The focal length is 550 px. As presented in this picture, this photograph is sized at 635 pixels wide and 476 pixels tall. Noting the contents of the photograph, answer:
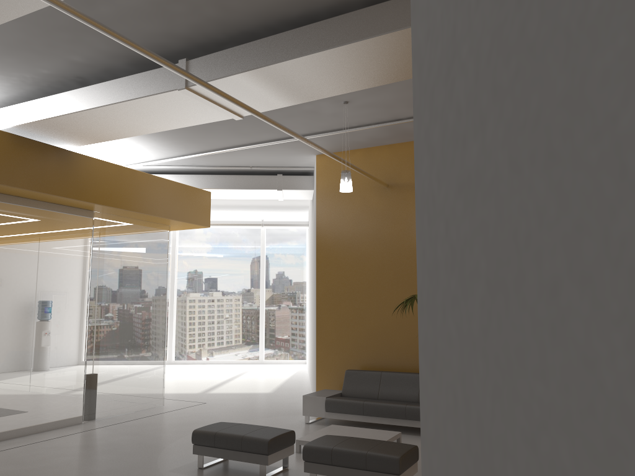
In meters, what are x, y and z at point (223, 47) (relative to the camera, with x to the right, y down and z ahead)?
(-1.00, -2.04, 5.87)

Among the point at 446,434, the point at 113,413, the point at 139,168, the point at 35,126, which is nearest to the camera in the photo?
the point at 446,434

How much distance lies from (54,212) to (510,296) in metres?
8.41

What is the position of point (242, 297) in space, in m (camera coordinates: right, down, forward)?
(-2.39, 1.89, 17.60)

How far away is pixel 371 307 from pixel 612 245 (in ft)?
28.3

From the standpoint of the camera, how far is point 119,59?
6161mm

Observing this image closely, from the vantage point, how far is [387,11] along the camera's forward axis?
15.5 ft

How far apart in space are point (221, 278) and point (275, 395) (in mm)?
7198

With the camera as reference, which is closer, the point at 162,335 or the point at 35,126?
the point at 35,126

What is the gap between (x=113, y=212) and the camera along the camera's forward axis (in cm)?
891

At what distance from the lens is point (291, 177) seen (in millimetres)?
11093

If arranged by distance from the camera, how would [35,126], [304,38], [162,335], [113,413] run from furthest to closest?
[162,335]
[113,413]
[35,126]
[304,38]

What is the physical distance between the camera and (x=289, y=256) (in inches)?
702

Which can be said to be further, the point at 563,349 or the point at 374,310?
the point at 374,310

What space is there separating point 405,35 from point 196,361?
1447 cm

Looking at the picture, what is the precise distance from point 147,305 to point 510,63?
9.49 metres

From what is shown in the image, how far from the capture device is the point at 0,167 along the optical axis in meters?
6.95

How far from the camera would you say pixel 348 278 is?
9.40 metres

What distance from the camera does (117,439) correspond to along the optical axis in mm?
7366

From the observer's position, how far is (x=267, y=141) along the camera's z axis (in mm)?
9142

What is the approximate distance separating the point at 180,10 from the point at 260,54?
0.82 m

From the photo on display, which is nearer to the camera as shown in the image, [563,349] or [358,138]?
[563,349]

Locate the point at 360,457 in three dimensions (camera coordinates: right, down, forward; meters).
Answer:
(0.40, 2.03, 5.09)
